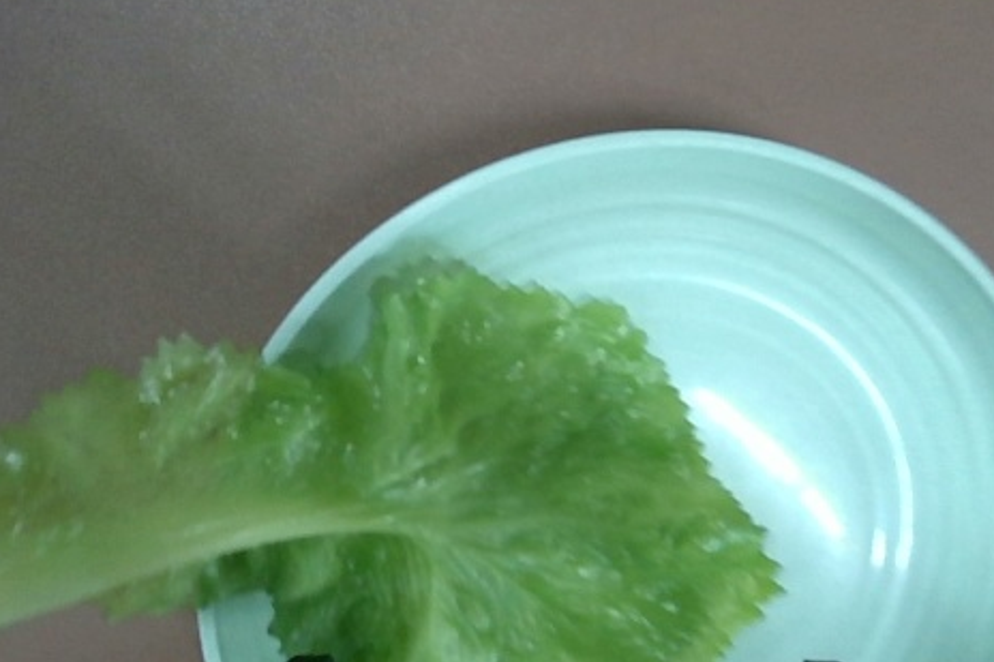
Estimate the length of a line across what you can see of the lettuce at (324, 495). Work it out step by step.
Actual size ≈ 15.1 cm
Edges: (65, 389), (721, 659)
Apparent size = √((721 - 65)² + (659 - 389)²) = 709 px
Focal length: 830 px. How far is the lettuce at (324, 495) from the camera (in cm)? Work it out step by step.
Depth = focal length · actual size / apparent size = 830 · 15.1 / 709 = 17.7 cm
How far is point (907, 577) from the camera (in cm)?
21.6
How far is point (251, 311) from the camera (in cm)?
18.8
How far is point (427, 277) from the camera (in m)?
0.172
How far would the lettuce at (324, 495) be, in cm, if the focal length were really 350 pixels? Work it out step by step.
Depth = focal length · actual size / apparent size = 350 · 15.1 / 709 = 7.5 cm
